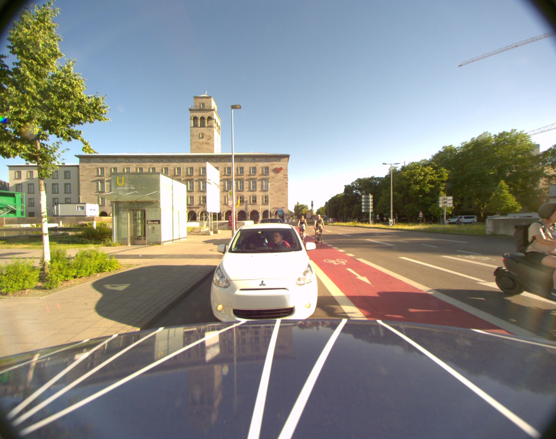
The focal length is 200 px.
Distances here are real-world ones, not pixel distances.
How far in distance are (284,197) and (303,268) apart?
176ft

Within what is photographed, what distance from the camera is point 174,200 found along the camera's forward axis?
1291 centimetres

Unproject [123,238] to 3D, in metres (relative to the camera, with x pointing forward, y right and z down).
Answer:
(11.28, -9.00, 0.97)

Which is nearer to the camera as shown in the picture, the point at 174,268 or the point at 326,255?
the point at 174,268

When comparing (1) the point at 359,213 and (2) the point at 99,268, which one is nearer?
(2) the point at 99,268

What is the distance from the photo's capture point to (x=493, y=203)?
2729 cm

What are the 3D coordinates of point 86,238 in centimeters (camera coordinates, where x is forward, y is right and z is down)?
(1352, -1332, 114)

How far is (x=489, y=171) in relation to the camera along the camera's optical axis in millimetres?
49166

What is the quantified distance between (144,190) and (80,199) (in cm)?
7059

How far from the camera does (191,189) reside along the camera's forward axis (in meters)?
59.1

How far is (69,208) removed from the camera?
44247 mm

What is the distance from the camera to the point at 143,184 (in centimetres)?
1120

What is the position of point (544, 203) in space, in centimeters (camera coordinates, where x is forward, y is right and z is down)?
(5162, 7018, -473)

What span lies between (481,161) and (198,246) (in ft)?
248

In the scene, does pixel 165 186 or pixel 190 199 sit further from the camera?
pixel 190 199

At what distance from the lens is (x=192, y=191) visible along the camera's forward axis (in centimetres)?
5562

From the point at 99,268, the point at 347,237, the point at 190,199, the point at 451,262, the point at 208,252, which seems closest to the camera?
the point at 99,268

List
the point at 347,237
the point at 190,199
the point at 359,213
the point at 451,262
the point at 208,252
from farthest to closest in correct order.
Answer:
the point at 359,213 → the point at 190,199 → the point at 347,237 → the point at 208,252 → the point at 451,262

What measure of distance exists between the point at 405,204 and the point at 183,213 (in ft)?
206

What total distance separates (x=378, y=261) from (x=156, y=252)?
10.1m

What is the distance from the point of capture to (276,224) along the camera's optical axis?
12.7 meters

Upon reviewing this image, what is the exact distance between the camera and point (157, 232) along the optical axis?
11.3 m

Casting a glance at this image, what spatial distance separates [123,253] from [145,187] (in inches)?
157
